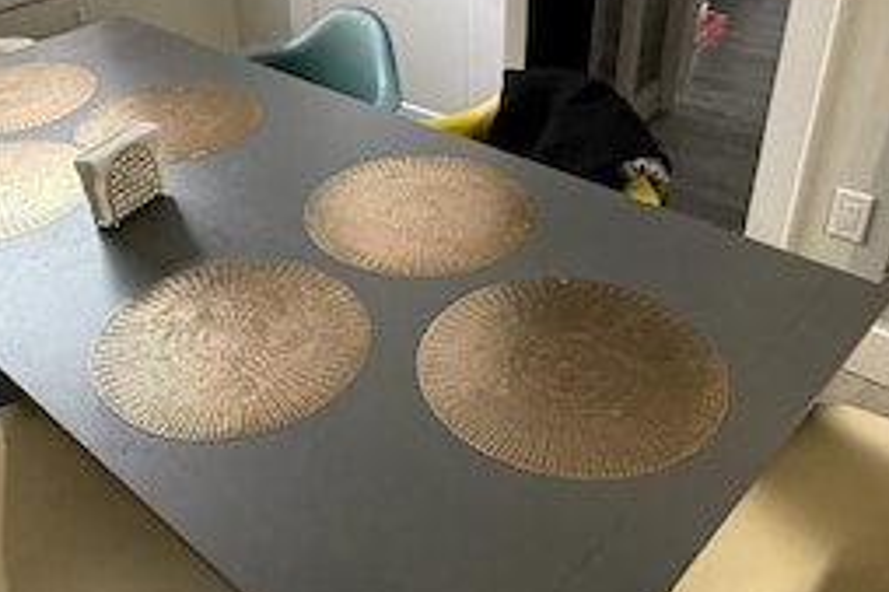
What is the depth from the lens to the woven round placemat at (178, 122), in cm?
167.8
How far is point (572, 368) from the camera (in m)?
1.008
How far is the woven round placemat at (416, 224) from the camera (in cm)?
131.9
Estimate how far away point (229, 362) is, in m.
1.081
